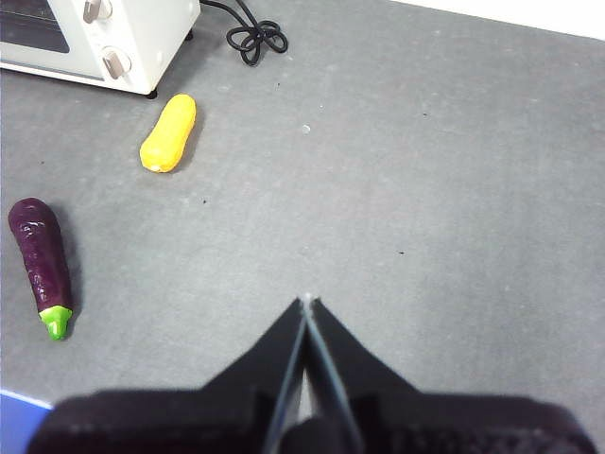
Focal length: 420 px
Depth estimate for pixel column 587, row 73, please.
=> 70 cm.
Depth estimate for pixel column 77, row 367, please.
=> 41 cm.
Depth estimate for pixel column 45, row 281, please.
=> 43 cm.
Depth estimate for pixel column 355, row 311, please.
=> 46 cm.
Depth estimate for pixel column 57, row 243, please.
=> 46 cm.
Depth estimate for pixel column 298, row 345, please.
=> 10 cm.
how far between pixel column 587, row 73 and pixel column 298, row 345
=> 80 cm.
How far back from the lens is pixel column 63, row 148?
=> 55 cm.
